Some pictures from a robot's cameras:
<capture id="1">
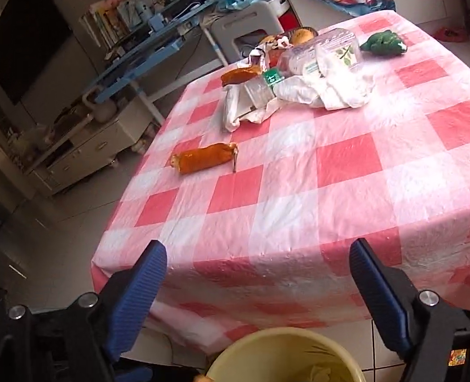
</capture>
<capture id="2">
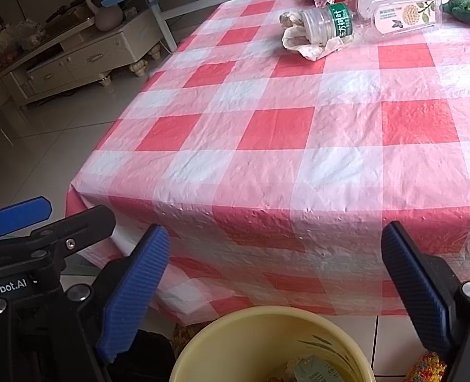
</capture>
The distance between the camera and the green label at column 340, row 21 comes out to 28.1 centimetres.
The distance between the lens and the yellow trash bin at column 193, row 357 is 33.3 centimetres.
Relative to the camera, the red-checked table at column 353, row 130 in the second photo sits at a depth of 22.1 centimetres.
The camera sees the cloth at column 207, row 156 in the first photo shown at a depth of 31.7 centimetres.
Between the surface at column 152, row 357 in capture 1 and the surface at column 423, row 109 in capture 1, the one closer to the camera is the surface at column 423, row 109 in capture 1.
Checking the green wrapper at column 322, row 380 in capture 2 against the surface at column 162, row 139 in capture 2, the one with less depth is the surface at column 162, row 139 in capture 2.
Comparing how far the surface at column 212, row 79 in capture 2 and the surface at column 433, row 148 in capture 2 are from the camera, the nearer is the surface at column 433, row 148 in capture 2.
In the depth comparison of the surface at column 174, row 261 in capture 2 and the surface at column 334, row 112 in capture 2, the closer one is the surface at column 334, row 112 in capture 2.
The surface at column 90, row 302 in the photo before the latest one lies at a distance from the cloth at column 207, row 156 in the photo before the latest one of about 25.5 centimetres.
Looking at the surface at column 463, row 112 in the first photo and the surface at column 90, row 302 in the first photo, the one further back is the surface at column 463, row 112 in the first photo.
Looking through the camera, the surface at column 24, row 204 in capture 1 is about 313.6 centimetres away.
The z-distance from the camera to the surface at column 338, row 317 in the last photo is 52.8 centimetres.
